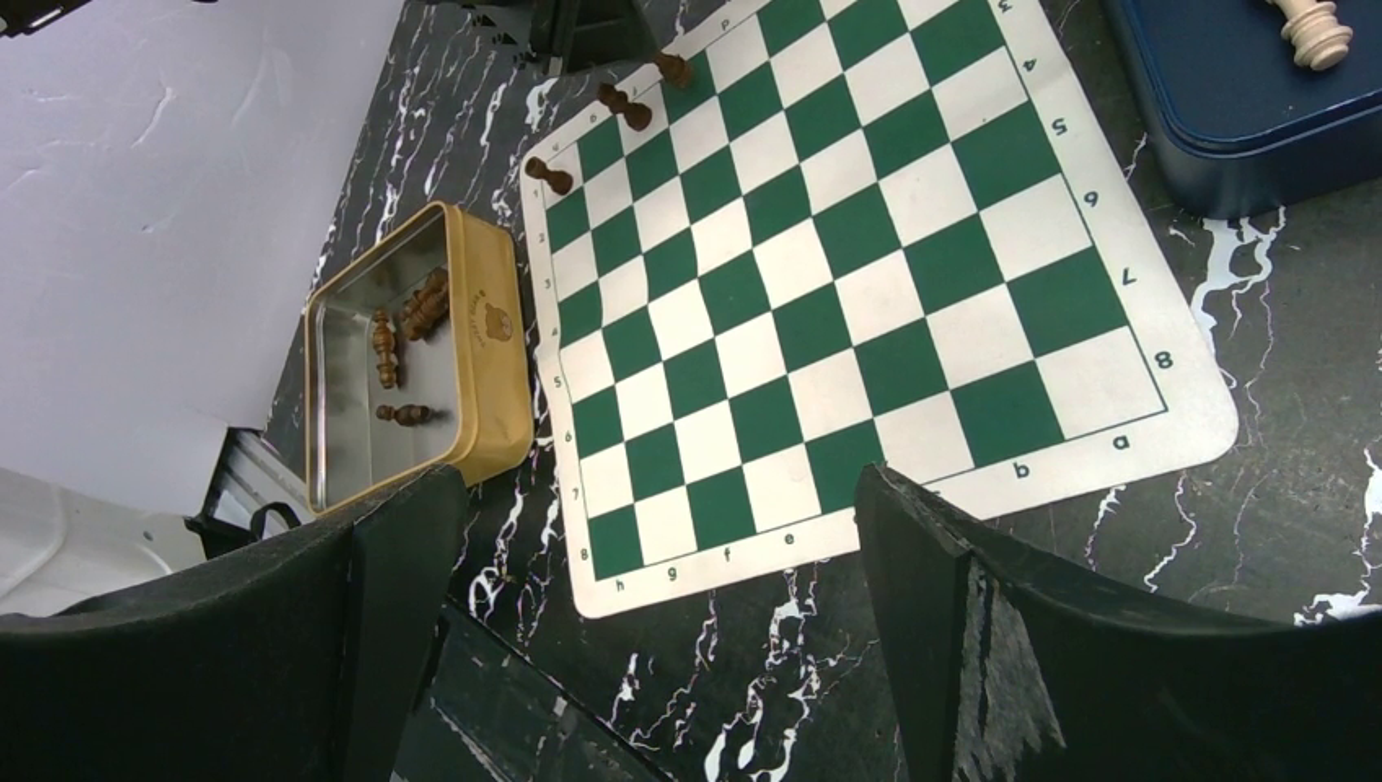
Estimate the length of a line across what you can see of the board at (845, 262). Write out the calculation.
Actual size ≈ 33.7 cm
Edge pixels: (541, 340), (1128, 191)
Size in pixels = √((1128 − 541)² + (340 − 191)²) = 606 px
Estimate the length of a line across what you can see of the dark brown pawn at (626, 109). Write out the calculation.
Actual size ≈ 3.8 cm
Edge pixels: (597, 92), (649, 123)
Size in pixels = √((649 − 597)² + (123 − 92)²) = 61 px
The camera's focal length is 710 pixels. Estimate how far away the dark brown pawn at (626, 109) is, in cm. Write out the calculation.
Depth = focal length × actual size ÷ size in pixels = 710 × 3.8 ÷ 61 = 44.2 cm
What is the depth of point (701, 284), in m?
0.404
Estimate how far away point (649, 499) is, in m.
0.399
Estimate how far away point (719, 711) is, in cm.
35.3
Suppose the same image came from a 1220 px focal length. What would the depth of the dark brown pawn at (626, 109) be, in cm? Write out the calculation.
Depth = focal length × actual size ÷ size in pixels = 1220 × 3.8 ÷ 61 = 76.0 cm
